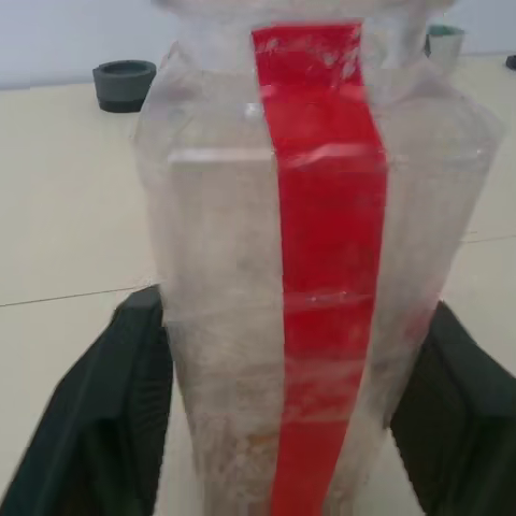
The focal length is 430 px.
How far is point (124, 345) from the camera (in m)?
0.068
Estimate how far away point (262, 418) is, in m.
0.069
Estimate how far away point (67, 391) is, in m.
0.063
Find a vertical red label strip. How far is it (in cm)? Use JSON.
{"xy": [318, 59], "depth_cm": 6.1}
